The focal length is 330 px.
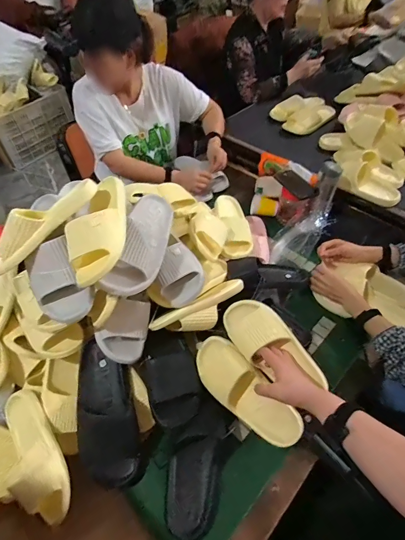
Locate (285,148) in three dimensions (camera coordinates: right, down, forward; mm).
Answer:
(379, -554, 1481)

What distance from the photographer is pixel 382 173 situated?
47.70 inches

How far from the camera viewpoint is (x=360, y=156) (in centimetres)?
120.8

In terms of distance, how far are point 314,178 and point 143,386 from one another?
86.3 cm

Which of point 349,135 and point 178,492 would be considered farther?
point 349,135

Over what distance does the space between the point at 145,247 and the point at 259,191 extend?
2.479ft

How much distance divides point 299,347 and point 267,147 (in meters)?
1.14

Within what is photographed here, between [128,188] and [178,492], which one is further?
[128,188]

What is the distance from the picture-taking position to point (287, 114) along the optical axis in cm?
149.4

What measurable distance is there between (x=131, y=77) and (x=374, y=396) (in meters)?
1.37

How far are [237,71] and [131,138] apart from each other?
0.82 meters

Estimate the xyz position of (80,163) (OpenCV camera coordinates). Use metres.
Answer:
(-0.571, -0.498, 1.526)

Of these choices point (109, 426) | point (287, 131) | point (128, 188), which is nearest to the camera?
point (109, 426)

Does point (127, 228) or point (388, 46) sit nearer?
point (127, 228)

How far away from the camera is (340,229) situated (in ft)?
4.10

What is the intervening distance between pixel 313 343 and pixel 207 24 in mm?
2060

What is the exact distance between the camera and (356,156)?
1.22 m

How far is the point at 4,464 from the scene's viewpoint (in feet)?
2.13

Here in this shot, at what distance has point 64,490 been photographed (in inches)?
23.40

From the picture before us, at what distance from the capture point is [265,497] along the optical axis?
0.66 meters

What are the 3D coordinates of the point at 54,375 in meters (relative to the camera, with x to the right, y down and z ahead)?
(-0.330, 0.234, 0.724)

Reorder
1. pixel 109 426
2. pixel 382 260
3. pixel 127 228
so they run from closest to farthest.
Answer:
pixel 127 228 < pixel 109 426 < pixel 382 260

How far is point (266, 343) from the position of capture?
2.218ft
